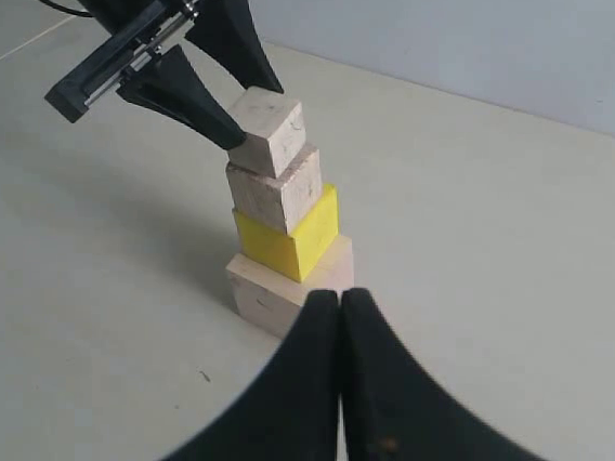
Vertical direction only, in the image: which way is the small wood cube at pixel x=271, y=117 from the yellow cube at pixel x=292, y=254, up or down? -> up
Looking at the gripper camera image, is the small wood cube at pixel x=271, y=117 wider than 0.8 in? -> Yes.
